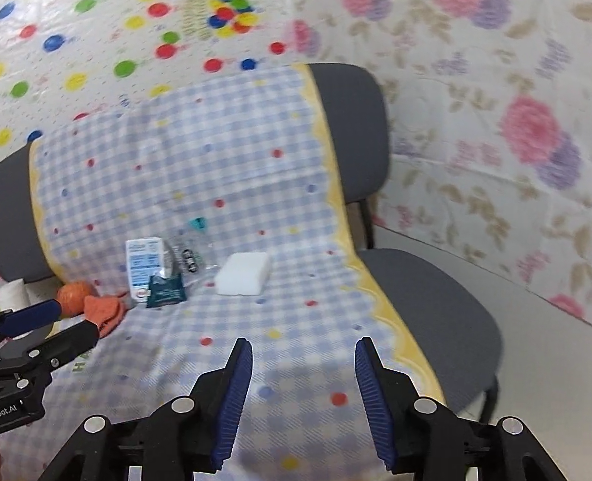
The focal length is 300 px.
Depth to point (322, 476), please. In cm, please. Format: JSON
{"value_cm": 21.1}

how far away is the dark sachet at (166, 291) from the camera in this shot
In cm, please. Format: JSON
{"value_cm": 44.1}

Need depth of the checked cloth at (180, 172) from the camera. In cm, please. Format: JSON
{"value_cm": 49.0}

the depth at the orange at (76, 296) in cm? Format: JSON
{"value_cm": 45.4}

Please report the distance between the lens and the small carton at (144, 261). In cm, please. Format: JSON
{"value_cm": 46.6}

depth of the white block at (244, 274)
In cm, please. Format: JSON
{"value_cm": 45.0}

